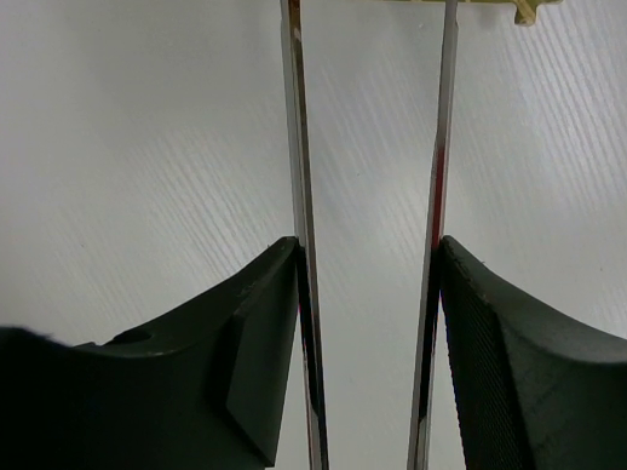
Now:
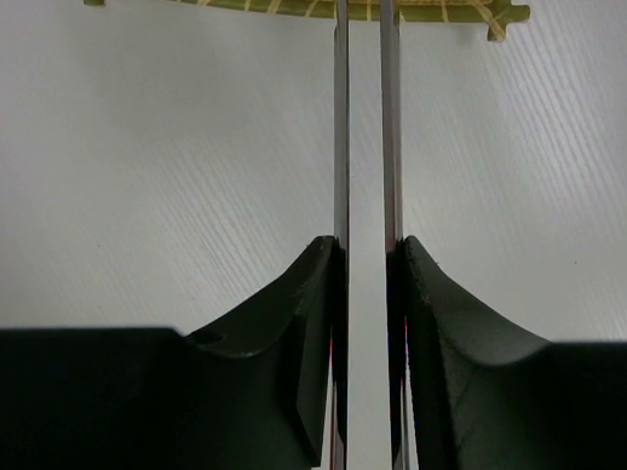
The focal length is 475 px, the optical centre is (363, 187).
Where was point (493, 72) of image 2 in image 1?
[517, 58]
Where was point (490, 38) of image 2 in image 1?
[518, 20]
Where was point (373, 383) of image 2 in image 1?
[378, 392]
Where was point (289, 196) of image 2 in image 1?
[290, 194]
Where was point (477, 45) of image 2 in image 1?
[501, 28]
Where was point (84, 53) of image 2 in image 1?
[59, 34]
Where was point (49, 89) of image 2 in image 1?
[21, 73]
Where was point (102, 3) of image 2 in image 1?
out of view
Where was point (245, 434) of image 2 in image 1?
on the gripper
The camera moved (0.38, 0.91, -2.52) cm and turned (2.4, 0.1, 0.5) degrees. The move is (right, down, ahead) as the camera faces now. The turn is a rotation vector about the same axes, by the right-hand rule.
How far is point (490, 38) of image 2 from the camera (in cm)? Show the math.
Match in image 1: (518, 20)
Lens distortion: small
With the camera's turn undone = (518, 20) rotated by (-2.4, -0.1, -0.5) degrees = (514, 41)
Parallax in x = 514 - 490 = 24 px
Pixels from centre = 514 - 363 = 151 px
Depth = (focal length * move right - pixels from centre * move ahead) / parallax = (475 * 0.38 - 151 * (-2.52)) / 24 = (180.5 - (-380.52)) / 24 = 561.02 / 24 = 23.4 cm
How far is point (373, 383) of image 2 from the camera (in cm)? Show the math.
Match in image 1: (378, 392)
Lens distortion: small
With the camera's turn undone = (378, 392) rotated by (-2.4, -0.1, -0.5) degrees = (379, 416)
Parallax in y = 416 - 383 = 33 px
Pixels from centre = 416 - 187 = 229 px
Depth = (focal length * move down - pixels from centre * move ahead) / parallax = (475 * 0.91 - 229 * (-2.52)) / 33 = (432.25 - (-577.08)) / 33 = 1009.33 / 33 = 30.6 cm
